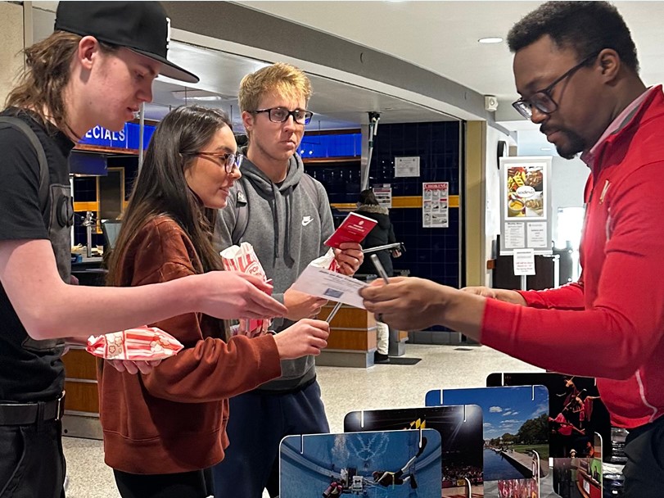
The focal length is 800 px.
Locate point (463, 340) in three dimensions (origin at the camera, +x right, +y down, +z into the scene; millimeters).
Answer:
(1862, 1290, 11273)

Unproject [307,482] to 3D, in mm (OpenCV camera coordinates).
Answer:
(-58, 551, 1888)

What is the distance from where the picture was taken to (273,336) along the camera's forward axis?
212cm

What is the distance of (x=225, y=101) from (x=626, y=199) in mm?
9992

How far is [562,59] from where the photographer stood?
1.66m

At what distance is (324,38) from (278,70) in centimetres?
461

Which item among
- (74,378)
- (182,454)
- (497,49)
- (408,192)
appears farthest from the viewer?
(408,192)

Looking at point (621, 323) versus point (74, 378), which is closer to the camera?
point (621, 323)

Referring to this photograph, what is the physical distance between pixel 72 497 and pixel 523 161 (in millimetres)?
7270

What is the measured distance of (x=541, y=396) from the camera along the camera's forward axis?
2355 millimetres

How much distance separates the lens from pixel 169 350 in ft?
6.03

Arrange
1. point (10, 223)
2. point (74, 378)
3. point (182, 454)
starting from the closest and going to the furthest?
point (10, 223), point (182, 454), point (74, 378)

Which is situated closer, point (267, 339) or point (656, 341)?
point (656, 341)

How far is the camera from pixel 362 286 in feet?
5.26

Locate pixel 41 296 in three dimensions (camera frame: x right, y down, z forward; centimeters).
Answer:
(-53, 9, 145)

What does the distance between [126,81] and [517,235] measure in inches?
358

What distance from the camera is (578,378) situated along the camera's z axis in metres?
2.38

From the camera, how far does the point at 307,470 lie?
1.89 metres

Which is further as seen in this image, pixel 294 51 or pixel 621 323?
pixel 294 51

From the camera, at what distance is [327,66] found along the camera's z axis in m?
7.27

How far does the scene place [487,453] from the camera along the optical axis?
231 cm

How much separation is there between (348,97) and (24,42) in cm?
542

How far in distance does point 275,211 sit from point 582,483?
4.25 ft
